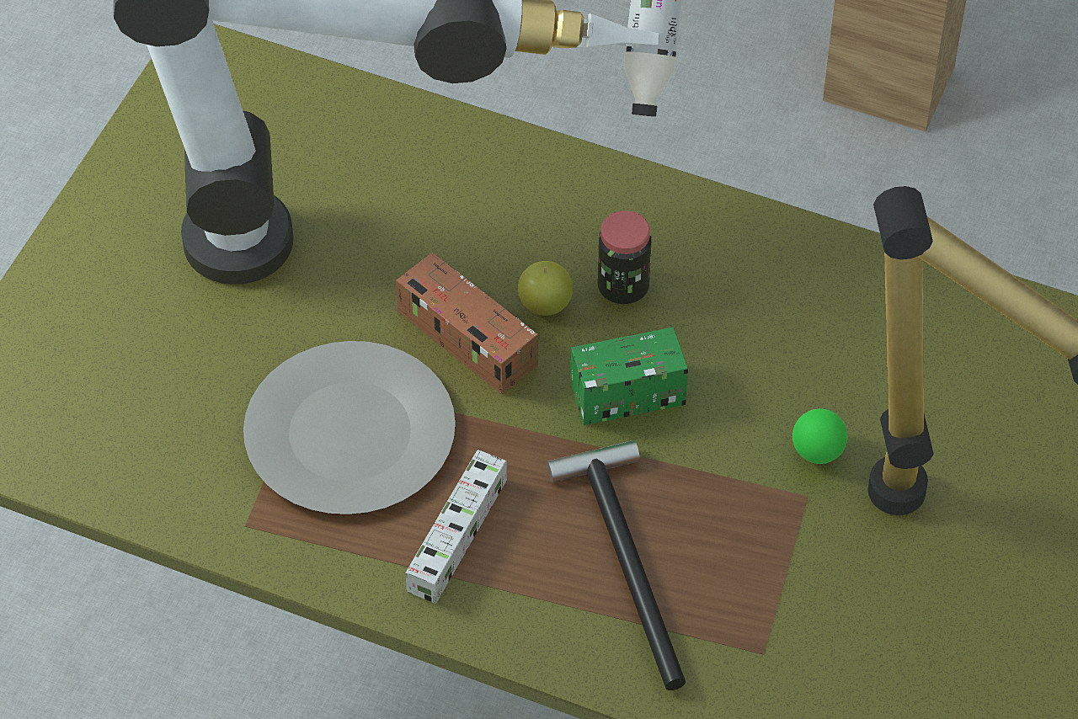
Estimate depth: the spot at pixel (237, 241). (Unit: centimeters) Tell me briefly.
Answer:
Along the camera's viewing axis, the spot at pixel (237, 241) is 354 cm out.
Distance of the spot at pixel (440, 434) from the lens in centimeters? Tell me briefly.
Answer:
The spot at pixel (440, 434) sits 341 cm from the camera.
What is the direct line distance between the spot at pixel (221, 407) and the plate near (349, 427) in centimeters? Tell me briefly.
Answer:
distance from the spot at pixel (221, 407) to the plate near (349, 427) is roughly 16 cm
